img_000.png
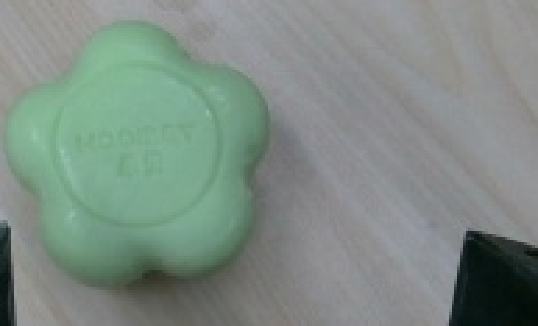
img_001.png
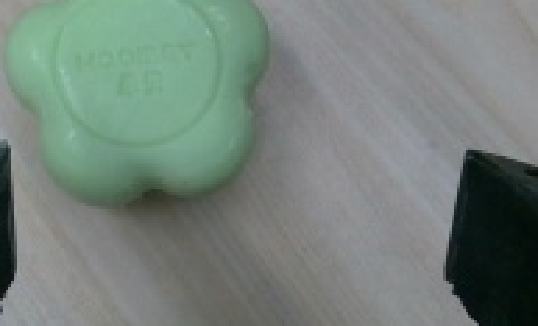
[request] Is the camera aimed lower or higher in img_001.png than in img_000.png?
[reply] lower
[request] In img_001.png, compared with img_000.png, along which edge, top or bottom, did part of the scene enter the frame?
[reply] bottom
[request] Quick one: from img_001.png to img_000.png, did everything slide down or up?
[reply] down
